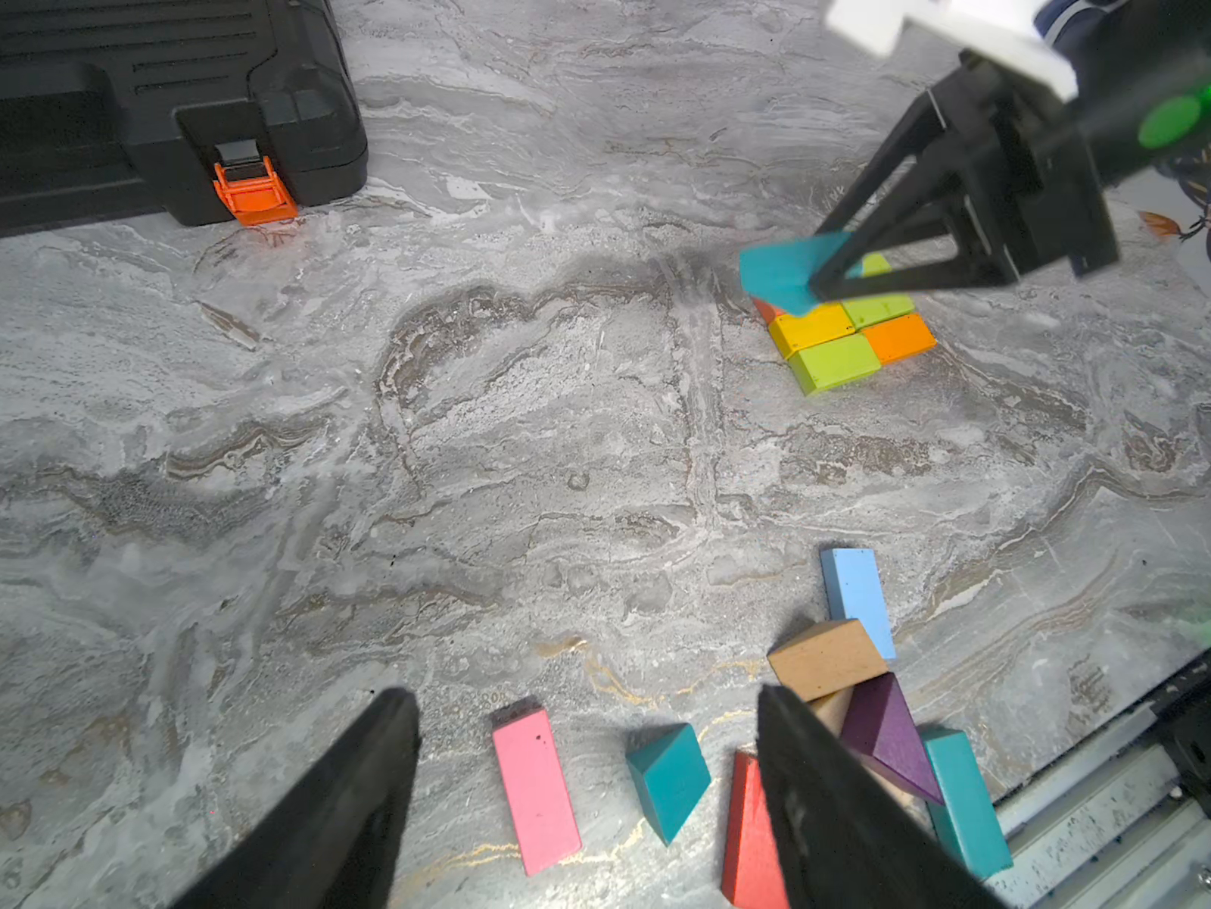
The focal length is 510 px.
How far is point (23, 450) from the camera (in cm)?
28.3
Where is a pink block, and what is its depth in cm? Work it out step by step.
Position in the image: (548, 835)
Endpoints: (508, 799), (565, 784)
Size in pixels = √((565 − 508)² + (799 − 784)²) = 59 px
True size ≈ 2.9 cm
Depth = focal length × true size / size in pixels = 510 × 2.9 / 59 = 25.1 cm
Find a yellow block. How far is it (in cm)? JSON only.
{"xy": [795, 332], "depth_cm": 37.4}
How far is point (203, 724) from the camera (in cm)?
25.2
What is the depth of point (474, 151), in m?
0.409
